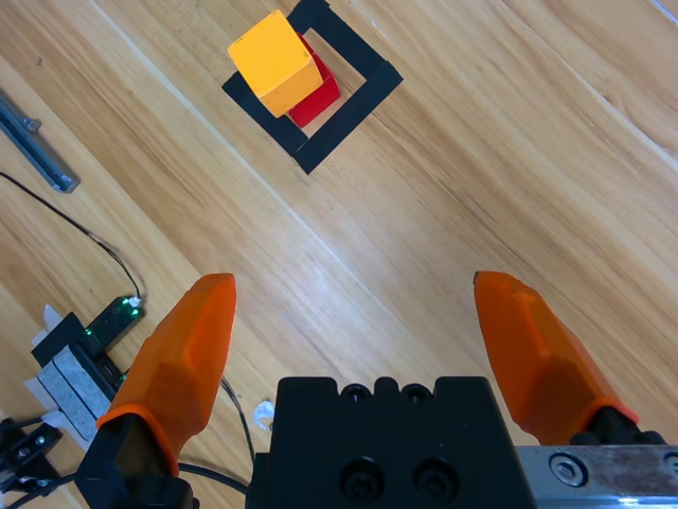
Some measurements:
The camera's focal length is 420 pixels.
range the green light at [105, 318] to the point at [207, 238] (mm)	108
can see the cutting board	No
